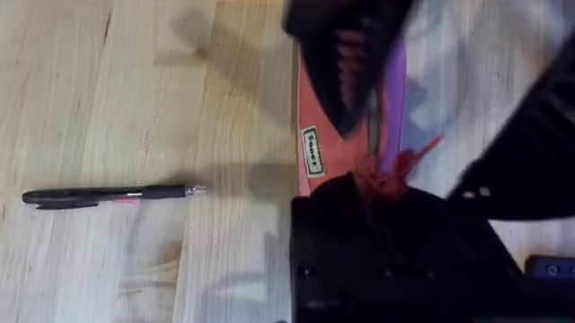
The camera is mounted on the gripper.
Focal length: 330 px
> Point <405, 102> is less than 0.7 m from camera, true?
Yes.
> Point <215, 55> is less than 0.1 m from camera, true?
No.
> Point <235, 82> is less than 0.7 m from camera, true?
Yes.
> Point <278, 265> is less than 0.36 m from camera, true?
Yes.
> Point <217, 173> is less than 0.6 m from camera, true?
Yes.
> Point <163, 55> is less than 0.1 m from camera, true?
No.
